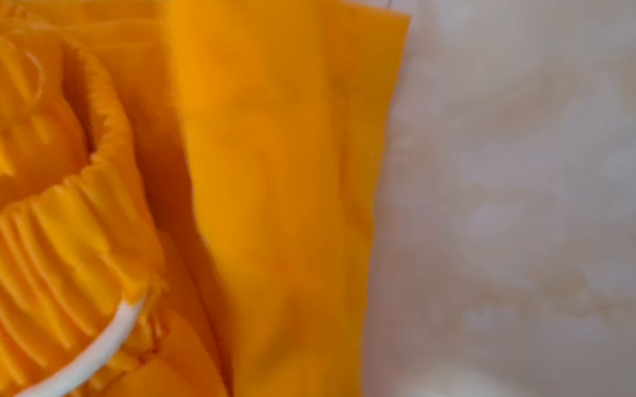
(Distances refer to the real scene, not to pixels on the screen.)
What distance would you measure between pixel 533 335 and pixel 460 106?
1.87 inches

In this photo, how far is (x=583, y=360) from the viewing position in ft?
0.359

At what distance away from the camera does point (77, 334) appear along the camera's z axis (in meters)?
0.101

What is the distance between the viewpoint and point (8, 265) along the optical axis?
0.094m

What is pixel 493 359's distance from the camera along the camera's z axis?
11.5cm

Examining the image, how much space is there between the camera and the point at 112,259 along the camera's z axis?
10.1cm

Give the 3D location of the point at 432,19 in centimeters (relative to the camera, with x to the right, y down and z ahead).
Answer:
(2.5, -3.7, 11.2)

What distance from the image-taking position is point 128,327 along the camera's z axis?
10.2cm

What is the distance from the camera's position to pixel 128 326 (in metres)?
0.102

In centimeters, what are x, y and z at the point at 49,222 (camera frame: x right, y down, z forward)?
(-5.2, 0.4, 9.6)

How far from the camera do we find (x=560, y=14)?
10.4cm

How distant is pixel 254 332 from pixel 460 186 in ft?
0.175

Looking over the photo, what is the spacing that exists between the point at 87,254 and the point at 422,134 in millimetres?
74

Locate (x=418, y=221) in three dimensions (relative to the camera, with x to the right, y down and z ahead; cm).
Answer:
(2.2, 0.4, 11.7)

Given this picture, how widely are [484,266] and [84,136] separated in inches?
3.66

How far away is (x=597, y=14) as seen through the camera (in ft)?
0.335

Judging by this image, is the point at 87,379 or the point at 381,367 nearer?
the point at 87,379
